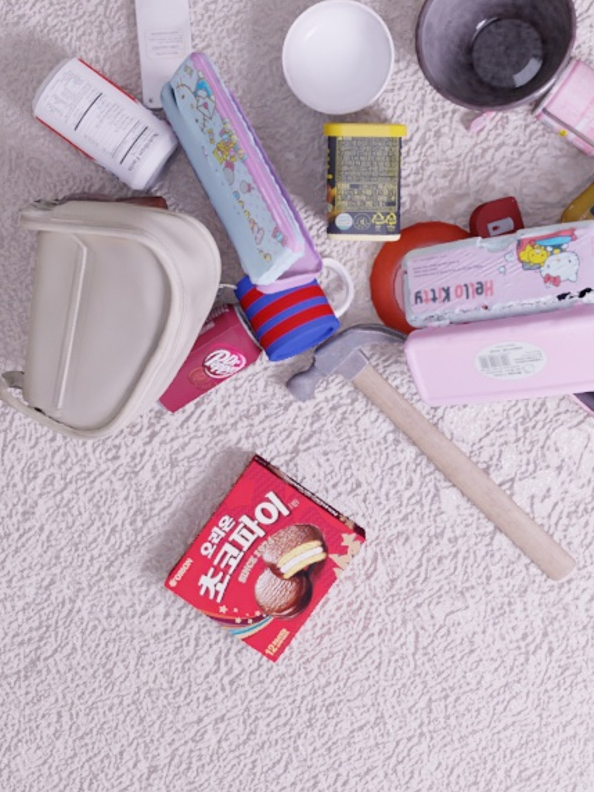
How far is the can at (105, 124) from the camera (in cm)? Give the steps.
Edges: (45, 79), (165, 168)
Real size ≈ 14.0 cm
Size in the image = √((165 − 45)² + (168 − 79)²) = 149 px
Focal length ≈ 1270 px
Depth = focal length × real size / size in the image = 1270 × 14.0 / 149 = 119.3 cm
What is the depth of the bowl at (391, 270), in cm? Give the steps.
Edges: (449, 223), (385, 326)
Real size ≈ 11.5 cm
Size in the image = √((449 − 385)² + (326 − 223)²) = 121 px
Depth = focal length × real size / size in the image = 1270 × 11.5 / 121 = 120.7 cm
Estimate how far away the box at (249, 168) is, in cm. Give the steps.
Edges: (182, 61), (290, 276)
Real size ≈ 21.5 cm
Size in the image = √((290 − 182)² + (276 − 61)²) = 241 px
Depth = focal length × real size / size in the image = 1270 × 21.5 / 241 = 113.3 cm
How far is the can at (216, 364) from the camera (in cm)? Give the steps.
Edges: (159, 401), (256, 341)
Real size ≈ 10.9 cm
Size in the image = √((256 − 159)² + (401 − 341)²) = 114 px
Depth = focal length × real size / size in the image = 1270 × 10.9 / 114 = 121.4 cm
